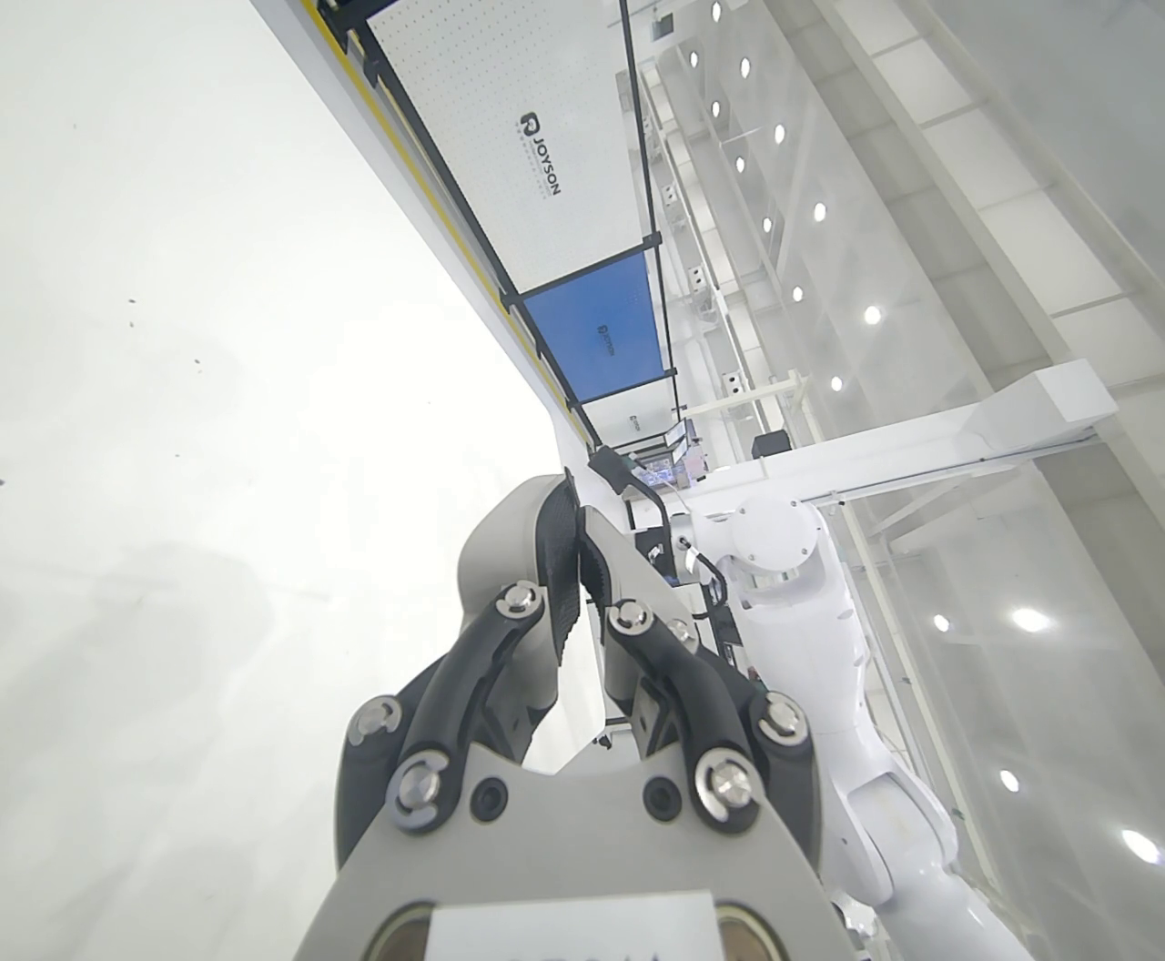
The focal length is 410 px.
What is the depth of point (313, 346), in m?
0.264
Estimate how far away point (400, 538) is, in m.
0.302
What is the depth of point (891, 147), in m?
3.105
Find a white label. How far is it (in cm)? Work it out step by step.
Position in the image: (637, 925)
Endpoints: (430, 925), (716, 925)
Size in pixels = 716 − 430 = 286 px
True size ≈ 3.3 cm
Depth = focal length × true size / size in pixels = 410 × 3.3 / 286 = 4.7 cm
